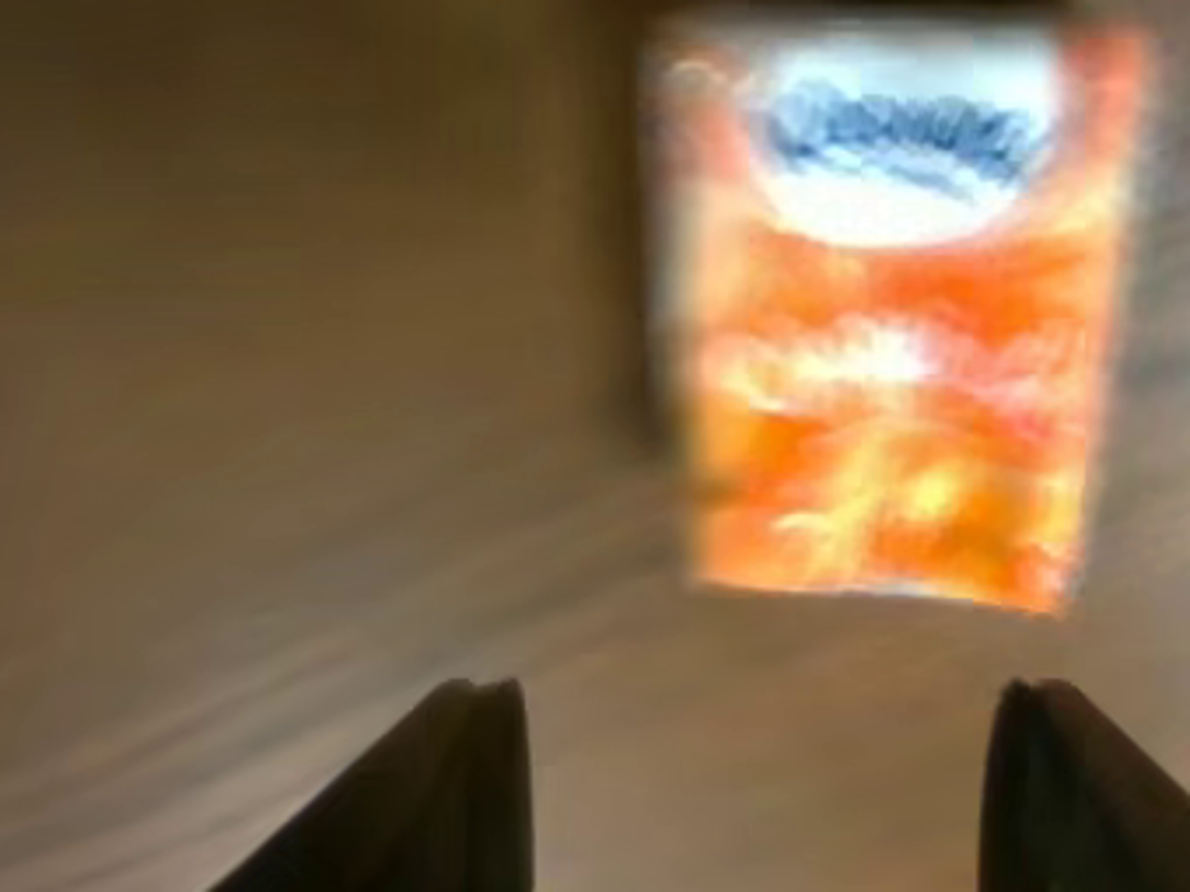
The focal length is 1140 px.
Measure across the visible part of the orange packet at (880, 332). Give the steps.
Physical span ≈ 7.4 cm
Edges: (861, 590), (905, 18)
Span in pixels = √((905 − 861)² + (590 − 18)²) = 574 px
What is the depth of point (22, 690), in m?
0.193
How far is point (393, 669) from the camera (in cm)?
18.8
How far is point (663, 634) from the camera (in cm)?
18.4
